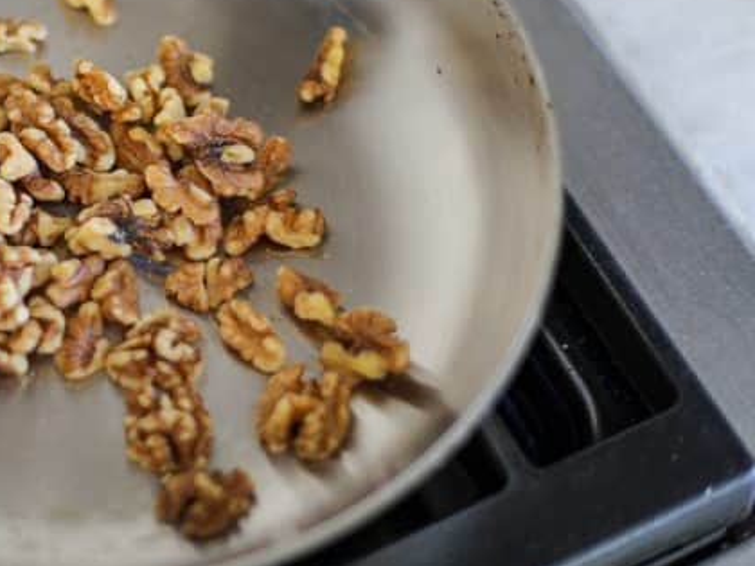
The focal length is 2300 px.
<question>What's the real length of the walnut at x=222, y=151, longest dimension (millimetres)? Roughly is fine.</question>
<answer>30 mm</answer>
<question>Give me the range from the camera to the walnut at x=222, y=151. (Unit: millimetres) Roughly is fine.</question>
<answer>635 mm</answer>
